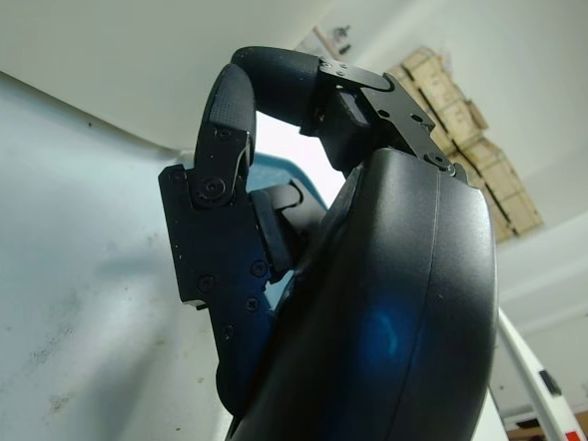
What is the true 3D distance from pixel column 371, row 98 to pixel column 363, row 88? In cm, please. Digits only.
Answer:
0.7
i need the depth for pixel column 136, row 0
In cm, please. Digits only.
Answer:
11.3
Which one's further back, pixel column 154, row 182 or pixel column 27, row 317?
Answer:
pixel column 154, row 182
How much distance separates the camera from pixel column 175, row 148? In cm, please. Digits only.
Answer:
17.7
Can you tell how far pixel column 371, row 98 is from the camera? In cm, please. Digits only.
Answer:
10.0
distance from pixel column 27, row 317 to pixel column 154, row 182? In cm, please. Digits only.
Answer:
8.6
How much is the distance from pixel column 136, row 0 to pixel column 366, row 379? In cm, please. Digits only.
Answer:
14.7
